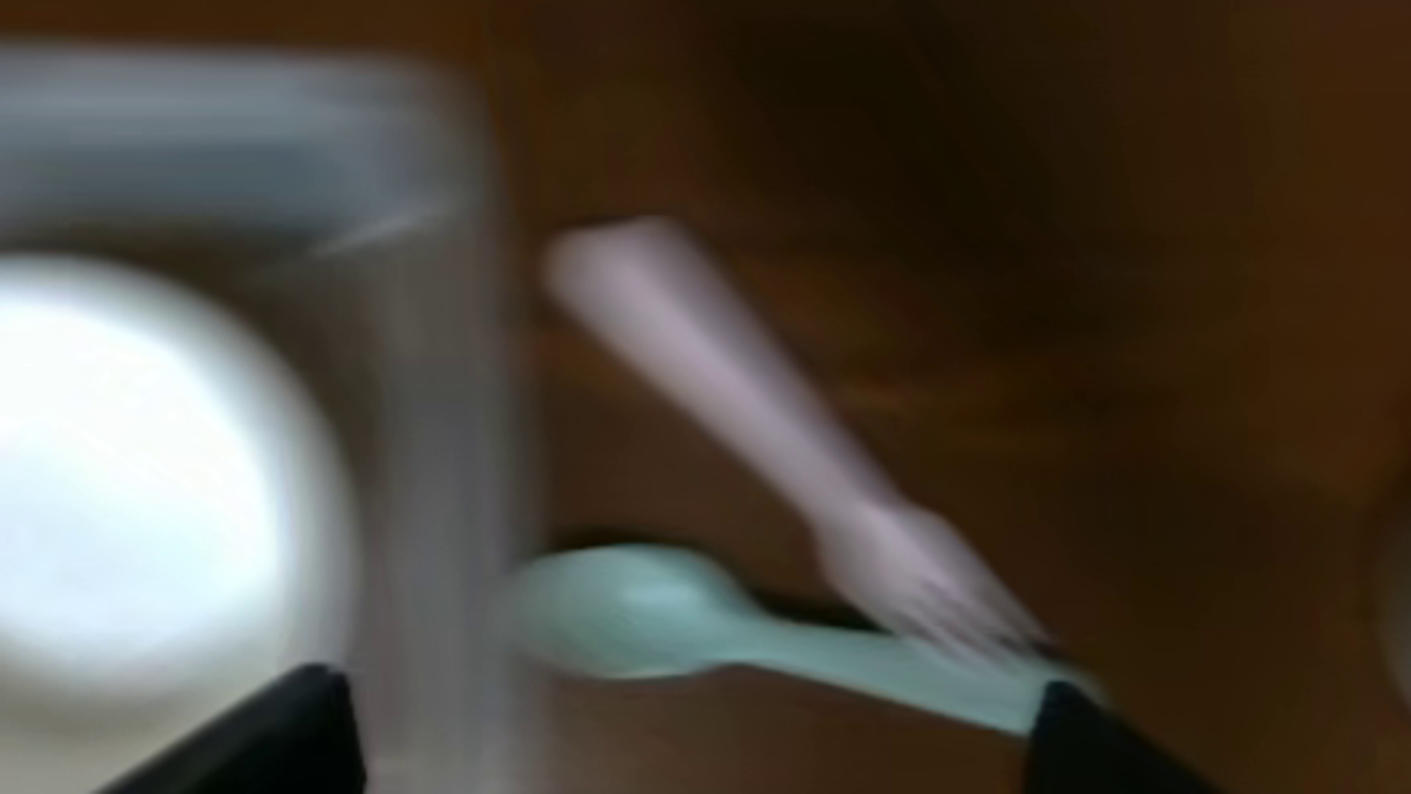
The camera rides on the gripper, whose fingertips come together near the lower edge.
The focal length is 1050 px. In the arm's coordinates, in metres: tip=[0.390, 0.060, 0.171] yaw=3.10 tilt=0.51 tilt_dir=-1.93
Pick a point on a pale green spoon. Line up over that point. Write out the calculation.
Pale green spoon: pixel (634, 612)
Spot straight below the gripper: (559, 547)
Error right in the picture ≈ 0.020 m
Error up in the picture ≈ -0.016 m
Picture right, in the arm's axes = (cos(yaw), sin(yaw)) = (cos(3.10), sin(3.10)) = (-0.999, 0.042)
Picture up, in the arm's axes = (-sin(yaw), cos(yaw)) = (-0.042, -0.999)
Move = error right × picture right + error up × picture up = 0.020 × (-0.999, 0.042) + (-0.016) × (-0.042, -0.999) = (-0.019, 0.017) m
Goal = tip + move = (0.390, 0.060) + (-0.019, 0.017) = (0.371, 0.077) m
Distance to move = √((-0.019)² + 0.017²) = 0.025 m
Already lined up (within 0.02 m)? 0.025 ≥ 0.02, so no
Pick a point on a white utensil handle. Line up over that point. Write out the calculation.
White utensil handle: pixel (634, 281)
Spot straight below the gripper: (559, 547)
Error right in the picture ≈ 0.019 m
Error up in the picture ≈ 0.070 m
Picture right, in the arm's axes = (cos(yaw), sin(yaw)) = (cos(3.10), sin(3.10)) = (-0.999, 0.042)
Picture up, in the arm's axes = (-sin(yaw), cos(yaw)) = (-0.042, -0.999)
Move = error right × picture right + error up × picture up = 0.019 × (-0.999, 0.042) + 0.070 × (-0.042, -0.999) = (-0.022, -0.069) m
Goal = tip + move = (0.390, 0.060) + (-0.022, -0.069) = (0.368, -0.009) m
Distance to move = √((-0.022)² + (-0.069)²) = 0.072 m
Already lined up (within 0.02 m)? 0.072 ≥ 0.02, so no
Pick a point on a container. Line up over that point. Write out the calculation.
Container: pixel (271, 175)
Spot straight below the gripper: (559, 547)
Error right in the picture ≈ -0.074 m
Error up in the picture ≈ 0.094 m
Picture right, in the arm's axes = (cos(yaw), sin(yaw)) = (cos(3.10), sin(3.10)) = (-0.999, 0.042)
Picture up, in the arm's axes = (-sin(yaw), cos(yaw)) = (-0.042, -0.999)
Move = error right × picture right + error up × picture up = -0.074 × (-0.999, 0.042) + 0.094 × (-0.042, -0.999) = (0.070, -0.097) m
Goal = tip + move = (0.390, 0.060) + (0.070, -0.097) = (0.460, -0.037) m
Distance to move = √(0.070² + (-0.097)²) = 0.120 m
Already lined up (within 0.02 m)? 0.120 ≥ 0.02, so no
